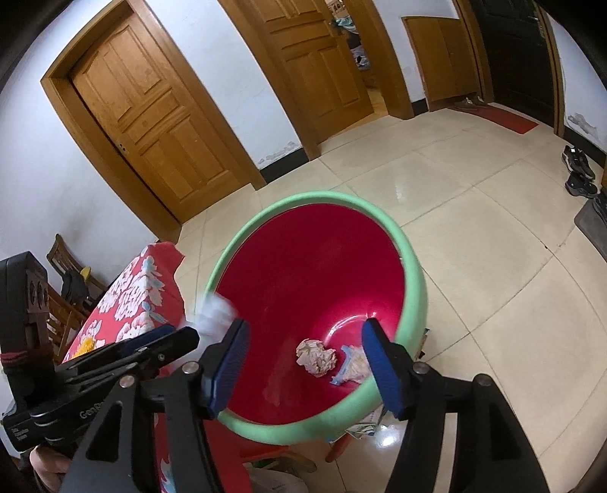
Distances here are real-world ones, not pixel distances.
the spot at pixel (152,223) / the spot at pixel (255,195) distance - 34 inches
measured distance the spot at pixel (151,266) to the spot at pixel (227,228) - 45 inches
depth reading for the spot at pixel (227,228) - 58 inches
